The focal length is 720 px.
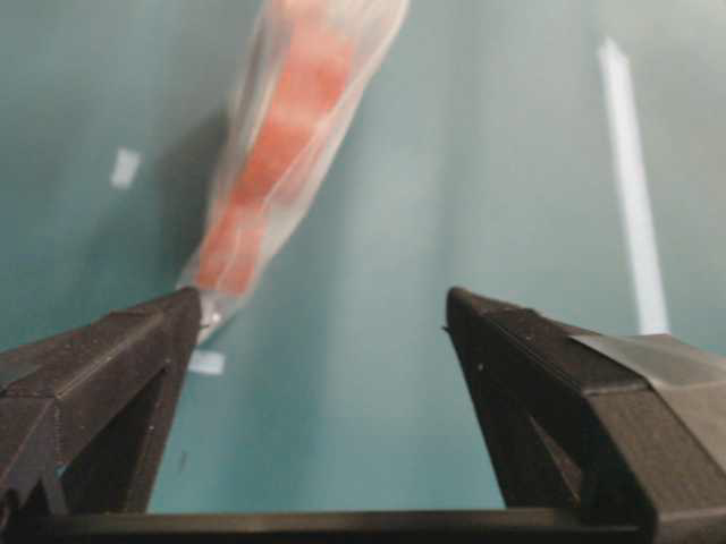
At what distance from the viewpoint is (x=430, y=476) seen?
267 millimetres

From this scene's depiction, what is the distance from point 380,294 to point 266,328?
0.169ft

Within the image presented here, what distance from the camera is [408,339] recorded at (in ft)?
0.955

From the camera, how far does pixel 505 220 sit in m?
0.338

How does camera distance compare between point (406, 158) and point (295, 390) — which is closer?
point (295, 390)

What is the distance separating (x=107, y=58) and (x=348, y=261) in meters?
0.140

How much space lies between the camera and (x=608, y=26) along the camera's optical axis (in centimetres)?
44.6

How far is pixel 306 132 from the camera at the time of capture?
8.01 inches

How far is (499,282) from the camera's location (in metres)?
0.319

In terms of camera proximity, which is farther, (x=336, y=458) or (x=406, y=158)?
(x=406, y=158)

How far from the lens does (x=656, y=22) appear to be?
46.6cm

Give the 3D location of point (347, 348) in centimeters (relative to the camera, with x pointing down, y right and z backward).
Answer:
(3.2, -0.1, -28.1)

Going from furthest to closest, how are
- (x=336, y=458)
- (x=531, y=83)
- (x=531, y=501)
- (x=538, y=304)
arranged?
(x=531, y=83)
(x=538, y=304)
(x=336, y=458)
(x=531, y=501)

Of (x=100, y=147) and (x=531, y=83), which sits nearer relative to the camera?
(x=100, y=147)

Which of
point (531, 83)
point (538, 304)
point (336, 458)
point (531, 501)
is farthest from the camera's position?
point (531, 83)

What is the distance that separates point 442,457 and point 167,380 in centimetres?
16.1

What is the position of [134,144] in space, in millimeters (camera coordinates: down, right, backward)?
(-51, -89, -299)

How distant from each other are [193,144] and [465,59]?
163 mm

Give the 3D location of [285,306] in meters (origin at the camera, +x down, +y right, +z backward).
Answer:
(0.016, -0.025, -0.282)

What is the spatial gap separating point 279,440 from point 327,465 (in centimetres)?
1.9

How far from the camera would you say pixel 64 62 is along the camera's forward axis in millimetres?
309

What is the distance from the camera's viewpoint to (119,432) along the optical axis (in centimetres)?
12.6

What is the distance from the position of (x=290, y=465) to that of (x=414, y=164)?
0.506 ft
